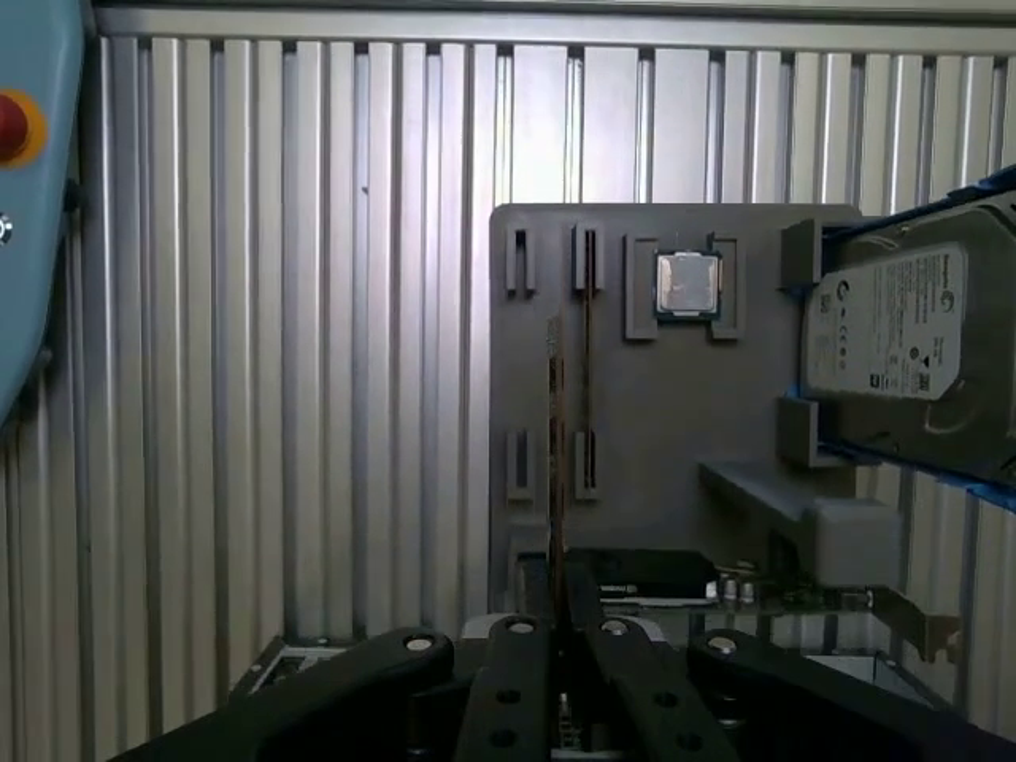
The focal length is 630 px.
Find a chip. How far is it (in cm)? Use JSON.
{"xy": [686, 286], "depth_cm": 33.1}
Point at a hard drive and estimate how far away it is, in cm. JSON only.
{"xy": [897, 326], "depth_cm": 26.1}
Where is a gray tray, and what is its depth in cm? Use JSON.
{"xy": [667, 431], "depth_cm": 34.8}
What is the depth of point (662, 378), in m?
0.346
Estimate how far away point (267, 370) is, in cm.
34.9
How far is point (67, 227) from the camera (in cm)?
34.3
